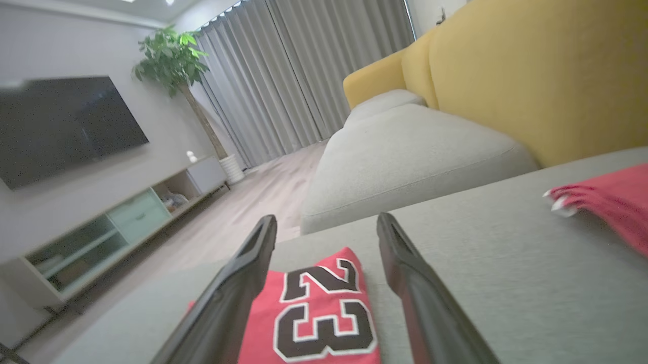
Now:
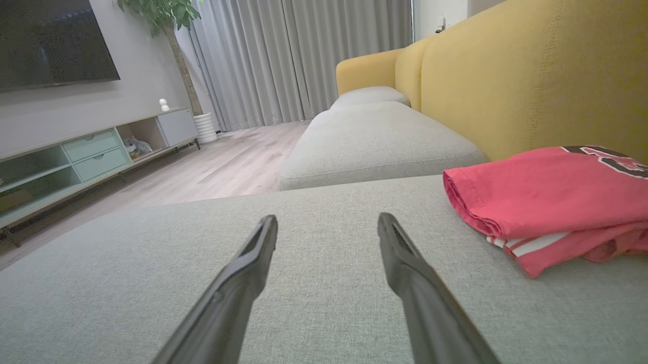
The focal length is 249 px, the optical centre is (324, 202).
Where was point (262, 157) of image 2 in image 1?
[288, 187]
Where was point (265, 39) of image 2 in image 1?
[270, 74]
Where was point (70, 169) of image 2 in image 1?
[117, 233]
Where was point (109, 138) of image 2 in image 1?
[147, 198]
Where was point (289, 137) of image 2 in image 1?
[311, 161]
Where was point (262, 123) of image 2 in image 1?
[283, 152]
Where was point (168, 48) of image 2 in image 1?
[187, 103]
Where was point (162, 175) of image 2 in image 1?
[199, 222]
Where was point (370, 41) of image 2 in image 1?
[372, 50]
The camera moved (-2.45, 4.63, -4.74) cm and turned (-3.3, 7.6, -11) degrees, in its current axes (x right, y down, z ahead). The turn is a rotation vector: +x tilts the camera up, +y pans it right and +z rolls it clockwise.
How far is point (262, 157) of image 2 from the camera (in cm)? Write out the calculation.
In image 1: (288, 187)
Lens distortion: small
With the camera's turn undone = (288, 187) rotated by (3.3, -7.6, 11) degrees = (258, 162)
Parallax in y = 162 - 157 = 5 px, too small to triangulate
Estimated depth ≈ 214.5 cm
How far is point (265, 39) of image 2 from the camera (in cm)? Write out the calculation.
In image 1: (270, 74)
Lens distortion: small
With the camera's turn undone = (270, 74) rotated by (3.3, -7.6, 11) degrees = (261, 39)
Parallax in x = 261 - 265 = -4 px, too small to triangulate
Estimated depth ≈ 331.8 cm
